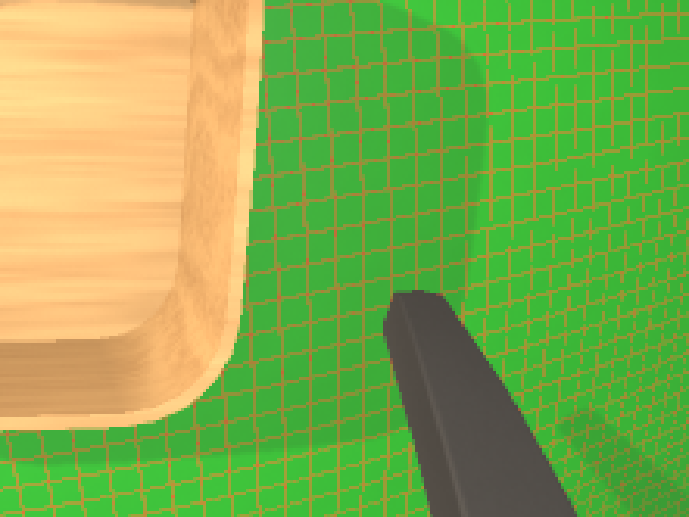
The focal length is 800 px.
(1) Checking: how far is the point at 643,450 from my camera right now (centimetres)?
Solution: Depth: 41.3 centimetres.
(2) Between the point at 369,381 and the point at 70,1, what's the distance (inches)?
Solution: About 7.2 inches apart.
